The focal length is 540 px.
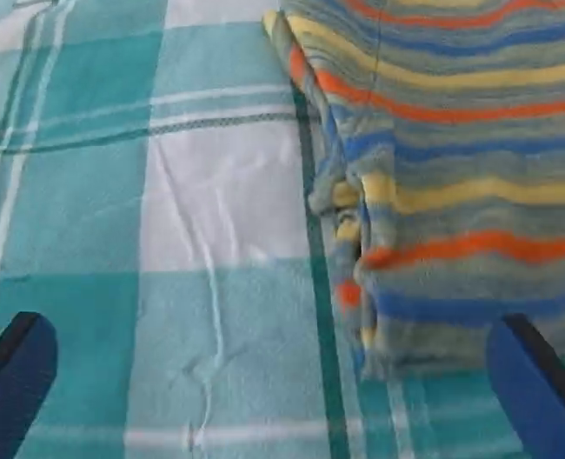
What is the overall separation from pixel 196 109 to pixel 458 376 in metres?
0.180

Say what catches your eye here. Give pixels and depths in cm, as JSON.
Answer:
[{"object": "plaid bedspread", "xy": [103, 112], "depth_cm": 27.6}, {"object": "striped fleece garment", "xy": [511, 147], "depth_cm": 22.4}]

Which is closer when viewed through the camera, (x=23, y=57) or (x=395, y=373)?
(x=395, y=373)

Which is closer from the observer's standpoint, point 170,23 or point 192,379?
point 192,379

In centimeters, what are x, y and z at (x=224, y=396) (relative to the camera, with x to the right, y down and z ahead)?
(-2.1, 6.2, 19.1)

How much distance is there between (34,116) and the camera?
0.915ft

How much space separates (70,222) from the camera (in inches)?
9.37

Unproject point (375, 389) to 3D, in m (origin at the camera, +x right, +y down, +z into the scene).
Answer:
(0.033, 0.057, 0.184)

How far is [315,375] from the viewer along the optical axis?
19.0 centimetres

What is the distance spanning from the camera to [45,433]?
0.184m

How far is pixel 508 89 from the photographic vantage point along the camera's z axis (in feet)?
0.798

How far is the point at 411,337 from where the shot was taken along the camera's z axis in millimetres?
176

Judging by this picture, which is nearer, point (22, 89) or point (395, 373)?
point (395, 373)

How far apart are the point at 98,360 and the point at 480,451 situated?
147 mm

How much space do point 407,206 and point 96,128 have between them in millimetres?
166

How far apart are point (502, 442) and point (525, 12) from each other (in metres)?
0.237

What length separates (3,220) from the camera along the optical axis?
24.1 cm

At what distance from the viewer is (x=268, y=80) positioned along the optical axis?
27.3 cm
